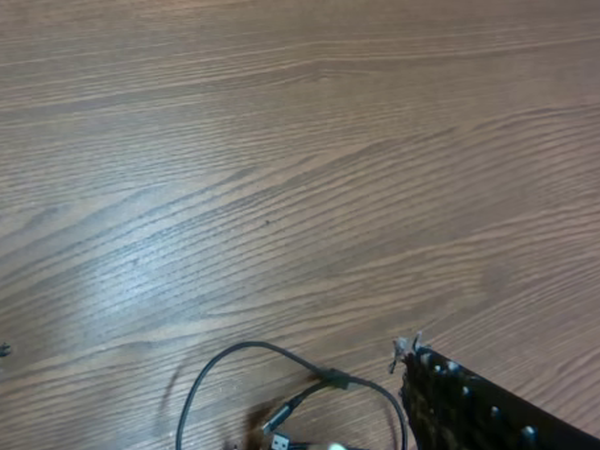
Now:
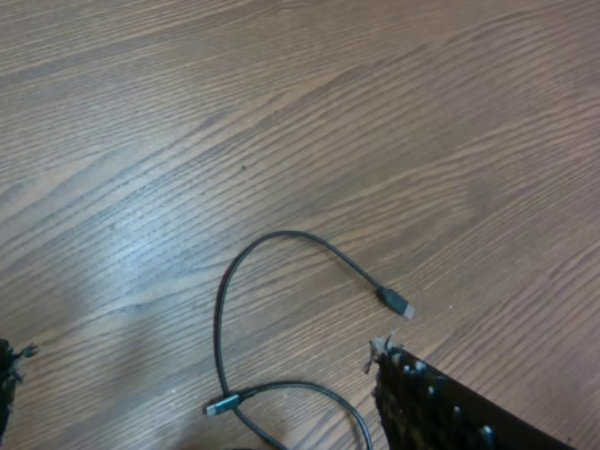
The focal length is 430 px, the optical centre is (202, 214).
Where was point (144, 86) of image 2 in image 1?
[184, 132]
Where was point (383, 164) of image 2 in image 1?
[401, 237]
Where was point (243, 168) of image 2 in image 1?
[266, 222]
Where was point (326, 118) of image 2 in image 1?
[352, 185]
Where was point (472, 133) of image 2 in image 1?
[491, 219]
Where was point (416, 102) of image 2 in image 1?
[439, 181]
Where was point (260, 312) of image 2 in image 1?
[265, 366]
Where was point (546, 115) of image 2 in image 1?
[565, 210]
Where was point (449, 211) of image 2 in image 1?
[461, 292]
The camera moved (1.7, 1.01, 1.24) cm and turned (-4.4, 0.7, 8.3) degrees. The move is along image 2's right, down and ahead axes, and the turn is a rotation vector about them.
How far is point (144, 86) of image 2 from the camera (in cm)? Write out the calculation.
Same point in image 1: (184, 132)
Lens distortion: small
With the camera's turn undone = (184, 132) rotated by (4.4, -0.7, -8.3) degrees = (164, 101)
Parallax in x = 164 − 144 = 20 px
Pixels from centre = 164 − 202 = -38 px
Depth = (focal length × move right − pixels from centre × move ahead) ÷ parallax = (430 × 1.7 − (-38) × 1.24) ÷ 20 = (731 − (-47.12)) ÷ 20 = 778.12 ÷ 20 = 38.9 cm
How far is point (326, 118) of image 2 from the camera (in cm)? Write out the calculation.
Same point in image 1: (352, 185)
Lens distortion: small
With the camera's turn undone = (352, 185) rotated by (4.4, -0.7, -8.3) degrees = (339, 131)
Parallax in x = 339 − 326 = 13 px
Pixels from centre = 339 − 202 = 137 px
Depth = (focal length × move right − pixels from centre × move ahead) ÷ parallax = (430 × 1.7 − 137 × 1.24) ÷ 13 = (731 − 169.88) ÷ 13 = 561.12 ÷ 13 = 43.2 cm
